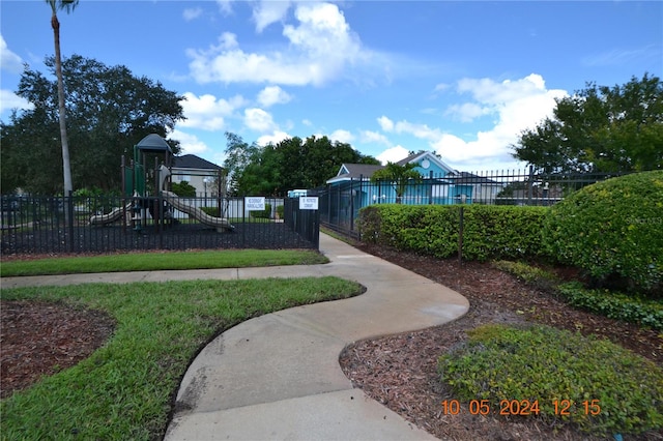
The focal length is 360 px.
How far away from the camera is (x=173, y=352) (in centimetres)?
335

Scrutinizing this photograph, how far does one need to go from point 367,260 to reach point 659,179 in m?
5.49

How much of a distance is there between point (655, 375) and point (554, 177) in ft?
23.1

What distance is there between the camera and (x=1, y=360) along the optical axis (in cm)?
322

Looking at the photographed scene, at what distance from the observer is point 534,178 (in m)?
8.75

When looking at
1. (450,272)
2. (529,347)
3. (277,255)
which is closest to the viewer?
(529,347)

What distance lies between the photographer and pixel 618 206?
454 cm

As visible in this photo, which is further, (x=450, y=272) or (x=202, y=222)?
(x=202, y=222)

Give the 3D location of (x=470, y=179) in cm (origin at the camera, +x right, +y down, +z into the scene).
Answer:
(391, -115, 999)

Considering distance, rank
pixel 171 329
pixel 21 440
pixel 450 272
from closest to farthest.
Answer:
pixel 21 440 → pixel 171 329 → pixel 450 272

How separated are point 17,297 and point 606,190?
329 inches

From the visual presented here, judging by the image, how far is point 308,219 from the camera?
10.7m

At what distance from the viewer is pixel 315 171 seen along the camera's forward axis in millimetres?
45750

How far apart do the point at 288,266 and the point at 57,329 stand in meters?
4.37

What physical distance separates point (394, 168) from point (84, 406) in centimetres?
1283

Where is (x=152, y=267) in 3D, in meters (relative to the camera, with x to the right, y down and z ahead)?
(-3.62, 0.95, 7.20)

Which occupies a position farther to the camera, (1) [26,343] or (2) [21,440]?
(1) [26,343]

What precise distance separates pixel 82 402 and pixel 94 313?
228 cm

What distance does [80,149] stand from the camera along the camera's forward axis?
79.7ft

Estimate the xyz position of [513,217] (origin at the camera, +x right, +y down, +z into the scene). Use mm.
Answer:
(3706, -53, 7250)

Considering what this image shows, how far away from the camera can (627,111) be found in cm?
2111

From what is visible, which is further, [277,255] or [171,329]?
[277,255]

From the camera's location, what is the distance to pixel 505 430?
2371 millimetres
